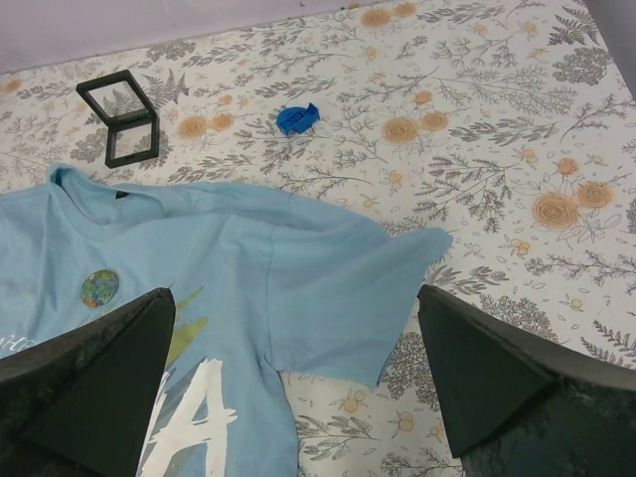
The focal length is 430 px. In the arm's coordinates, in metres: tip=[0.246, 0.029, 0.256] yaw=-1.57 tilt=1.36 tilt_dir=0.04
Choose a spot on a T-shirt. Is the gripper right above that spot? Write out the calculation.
T-shirt: at (291, 278)
Where the gripper would land: (356, 399)
Error right in the picture ≈ -0.056 m
Error up in the picture ≈ 0.114 m
Picture right, in the arm's axes = (cos(yaw), sin(yaw)) = (cos(-1.57), sin(-1.57)) = (0.001, -1.000)
Picture up, in the arm's axes = (-sin(yaw), cos(yaw)) = (1.000, 0.001)
Move = error right * picture right + error up * picture up = -0.056 * (0.001, -1.000) + 0.114 * (1.000, 0.001) = (0.114, 0.056) m
Target = tip + move = (0.246, 0.029) + (0.114, 0.056) = (0.360, 0.085) m
Distance to move = sqrt(0.114^2 + 0.056^2) = 0.127 m
Lined up (within 0.02 m)? 0.127 >= 0.02, so no
